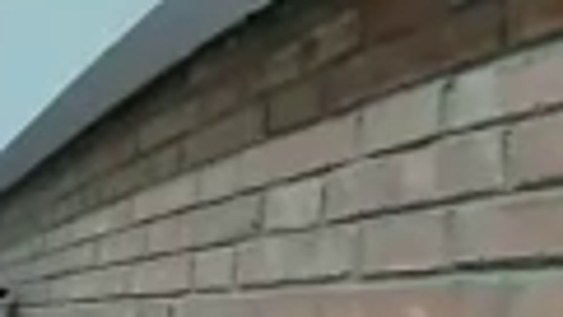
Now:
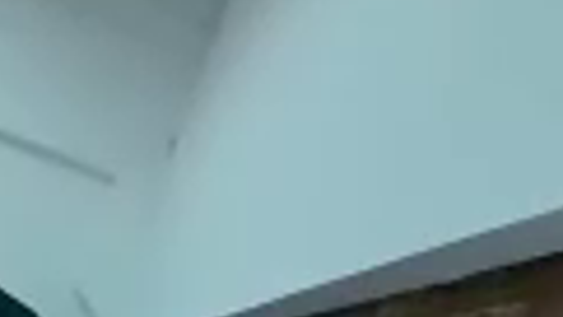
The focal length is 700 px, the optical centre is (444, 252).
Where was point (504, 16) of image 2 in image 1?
out of view
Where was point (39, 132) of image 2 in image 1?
out of view
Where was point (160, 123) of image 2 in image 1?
out of view
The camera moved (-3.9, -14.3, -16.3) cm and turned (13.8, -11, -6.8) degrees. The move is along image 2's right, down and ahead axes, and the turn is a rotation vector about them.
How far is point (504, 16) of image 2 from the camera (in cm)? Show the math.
In image 1: out of view, so can't triangulate
Depth by eye ≈ 92.7 cm
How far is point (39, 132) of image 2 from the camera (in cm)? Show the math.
In image 1: out of view, so can't triangulate
Depth by eye ≈ 264.4 cm
